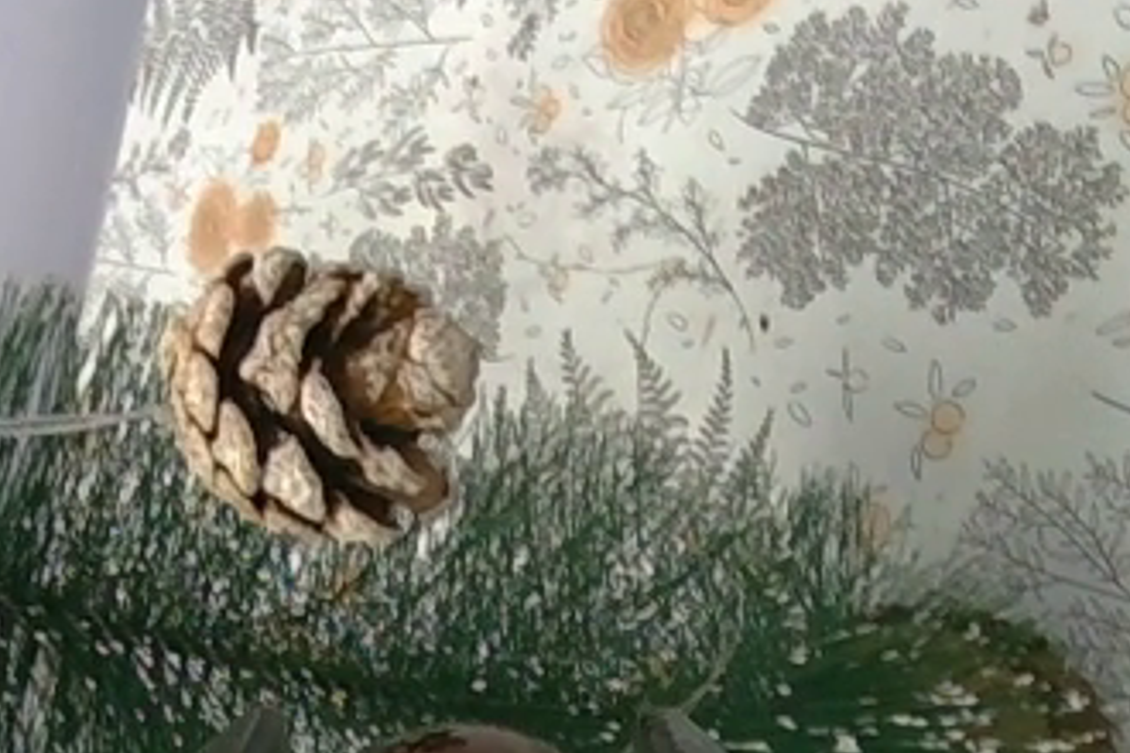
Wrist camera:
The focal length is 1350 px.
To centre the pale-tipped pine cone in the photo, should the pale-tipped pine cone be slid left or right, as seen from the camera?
Right.

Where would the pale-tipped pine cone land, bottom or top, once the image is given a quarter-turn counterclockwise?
Bottom.

